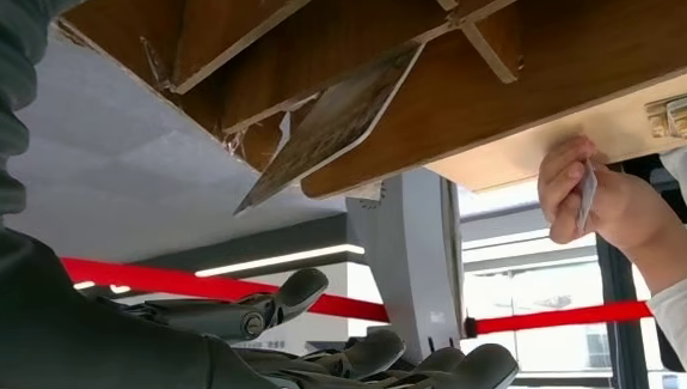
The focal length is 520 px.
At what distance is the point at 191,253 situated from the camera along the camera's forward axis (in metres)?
4.445

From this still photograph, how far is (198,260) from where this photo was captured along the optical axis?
436.3 centimetres

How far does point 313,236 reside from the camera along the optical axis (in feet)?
11.804

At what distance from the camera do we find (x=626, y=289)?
3.172m

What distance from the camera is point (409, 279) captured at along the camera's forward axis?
1270 mm

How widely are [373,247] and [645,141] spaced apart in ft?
2.994

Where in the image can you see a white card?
[584, 192]

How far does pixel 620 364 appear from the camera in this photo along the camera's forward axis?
2954 mm

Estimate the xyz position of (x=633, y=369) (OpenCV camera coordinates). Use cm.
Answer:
(175.5, 105.1, 292.5)

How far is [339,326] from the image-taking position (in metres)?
3.238

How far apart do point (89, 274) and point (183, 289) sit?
0.152 meters

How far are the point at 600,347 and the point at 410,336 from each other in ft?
8.858

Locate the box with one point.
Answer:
(537, 24)

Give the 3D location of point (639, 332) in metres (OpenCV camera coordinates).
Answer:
(1.823, 0.842, 2.992)

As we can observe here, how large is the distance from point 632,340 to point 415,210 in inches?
94.50

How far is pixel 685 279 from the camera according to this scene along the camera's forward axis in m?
0.679
